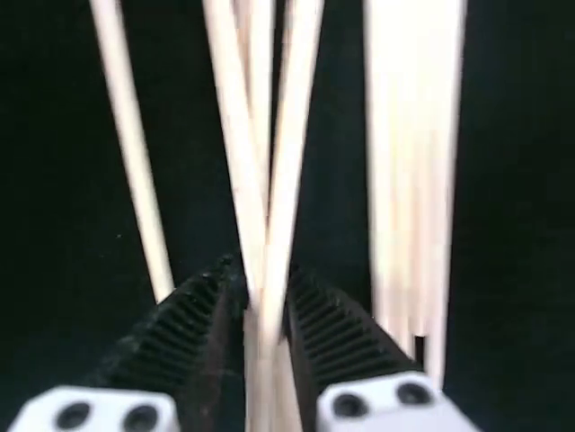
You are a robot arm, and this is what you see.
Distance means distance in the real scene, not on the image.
Give an estimate of the distance between pixel (61, 336) and pixel (373, 272). Round it.

4 in

If you stretched a string from pixel (561, 404) straight to pixel (80, 293), how long would it be?
(1) 7 in
(2) 4 in

(1)

What distance separates pixel (380, 309) from pixel (108, 165)? Round it.

4 in

